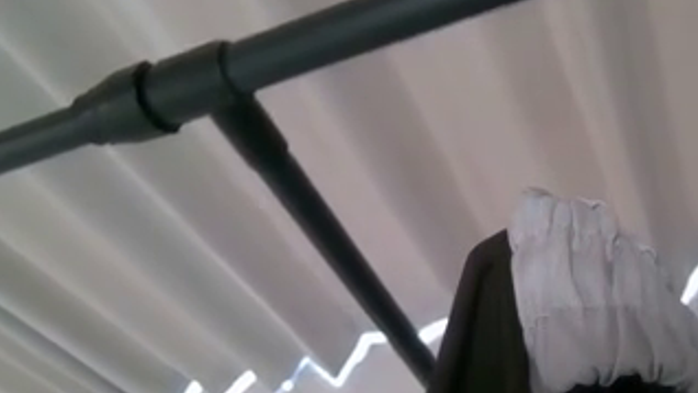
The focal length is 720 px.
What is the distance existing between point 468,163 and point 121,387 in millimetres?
1086

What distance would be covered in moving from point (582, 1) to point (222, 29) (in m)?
0.52

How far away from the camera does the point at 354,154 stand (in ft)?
4.06

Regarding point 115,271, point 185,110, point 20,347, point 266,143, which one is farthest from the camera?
point 20,347

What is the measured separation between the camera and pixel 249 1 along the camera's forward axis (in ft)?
3.50

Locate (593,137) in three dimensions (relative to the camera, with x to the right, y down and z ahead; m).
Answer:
(0.423, -0.102, 1.184)

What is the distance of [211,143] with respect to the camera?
4.450ft

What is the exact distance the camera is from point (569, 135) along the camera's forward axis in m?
1.20

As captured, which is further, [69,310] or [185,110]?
[69,310]

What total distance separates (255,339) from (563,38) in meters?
0.99

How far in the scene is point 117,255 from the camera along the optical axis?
1515 millimetres

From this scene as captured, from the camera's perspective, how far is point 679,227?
129.7cm

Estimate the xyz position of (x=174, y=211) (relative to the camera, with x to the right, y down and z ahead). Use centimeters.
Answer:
(-31.6, 3.4, 141.6)

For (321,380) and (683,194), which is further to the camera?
(321,380)

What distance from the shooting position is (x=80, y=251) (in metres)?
1.52

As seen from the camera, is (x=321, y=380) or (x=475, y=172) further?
(x=321, y=380)

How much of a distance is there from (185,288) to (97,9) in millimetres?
635

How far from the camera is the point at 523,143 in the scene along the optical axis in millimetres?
1221

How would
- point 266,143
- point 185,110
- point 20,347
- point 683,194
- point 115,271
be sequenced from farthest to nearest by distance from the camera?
point 20,347 → point 115,271 → point 683,194 → point 266,143 → point 185,110

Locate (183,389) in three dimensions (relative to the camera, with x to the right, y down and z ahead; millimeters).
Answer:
(-410, 497, 1861)

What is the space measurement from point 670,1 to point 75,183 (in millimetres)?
1054

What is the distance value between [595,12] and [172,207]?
2.739ft

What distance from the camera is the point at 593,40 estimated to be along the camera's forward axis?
1.04m
